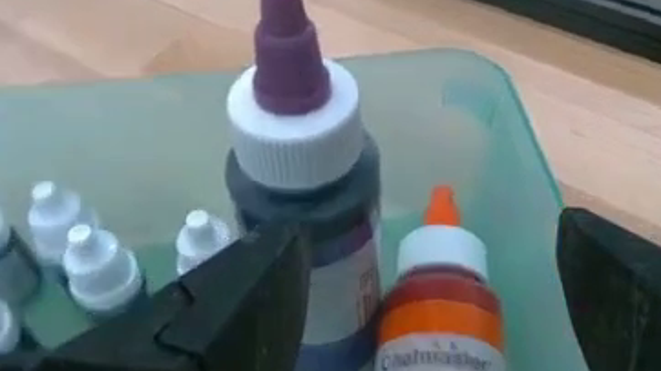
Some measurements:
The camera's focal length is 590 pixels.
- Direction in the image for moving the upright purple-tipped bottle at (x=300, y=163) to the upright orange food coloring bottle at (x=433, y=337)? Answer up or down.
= down
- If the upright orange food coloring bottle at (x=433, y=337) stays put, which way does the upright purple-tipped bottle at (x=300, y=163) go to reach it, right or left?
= right
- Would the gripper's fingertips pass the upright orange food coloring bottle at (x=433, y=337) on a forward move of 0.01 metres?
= no
